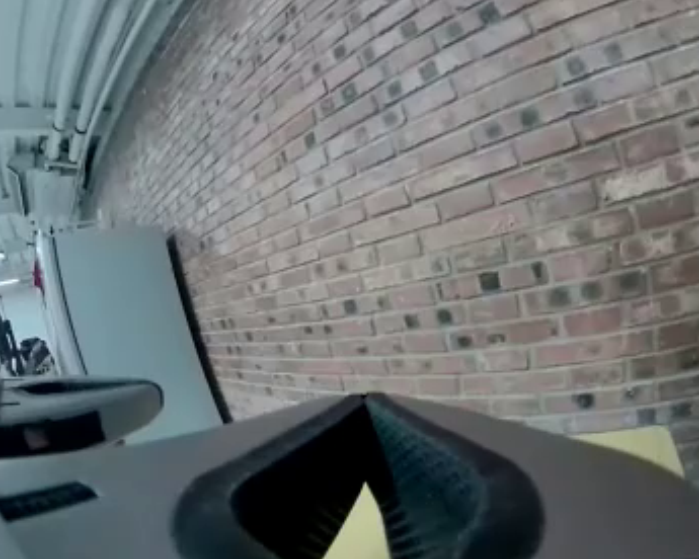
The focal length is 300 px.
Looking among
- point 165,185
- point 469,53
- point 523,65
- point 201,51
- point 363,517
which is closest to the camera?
point 363,517

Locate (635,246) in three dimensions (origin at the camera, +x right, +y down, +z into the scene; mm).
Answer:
(505, -45, 416)

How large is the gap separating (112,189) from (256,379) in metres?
2.030

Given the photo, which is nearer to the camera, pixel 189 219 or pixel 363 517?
pixel 363 517

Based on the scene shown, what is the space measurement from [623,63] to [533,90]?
0.175 meters

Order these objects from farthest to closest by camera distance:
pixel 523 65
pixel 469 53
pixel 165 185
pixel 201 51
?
1. pixel 165 185
2. pixel 201 51
3. pixel 469 53
4. pixel 523 65

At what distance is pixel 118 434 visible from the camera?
0.147 meters

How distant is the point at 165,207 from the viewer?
141.4cm

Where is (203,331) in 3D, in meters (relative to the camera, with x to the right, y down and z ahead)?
(-0.704, 0.260, 1.415)

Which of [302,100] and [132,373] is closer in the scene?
[302,100]

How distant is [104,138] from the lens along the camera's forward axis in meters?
2.012

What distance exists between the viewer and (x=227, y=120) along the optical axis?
3.183 feet

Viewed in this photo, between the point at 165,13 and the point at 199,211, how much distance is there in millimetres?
1146

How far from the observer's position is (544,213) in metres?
0.501

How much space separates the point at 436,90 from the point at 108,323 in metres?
1.418

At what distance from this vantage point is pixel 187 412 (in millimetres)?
1287

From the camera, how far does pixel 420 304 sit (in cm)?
70.5

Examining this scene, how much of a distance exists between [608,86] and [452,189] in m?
0.360

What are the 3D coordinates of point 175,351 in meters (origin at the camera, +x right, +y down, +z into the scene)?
(-0.790, 0.340, 1.296)

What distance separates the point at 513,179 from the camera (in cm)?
51.6

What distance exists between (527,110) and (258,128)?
0.776 m

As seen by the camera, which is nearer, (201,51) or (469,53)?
(469,53)

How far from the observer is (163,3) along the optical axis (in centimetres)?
104.8
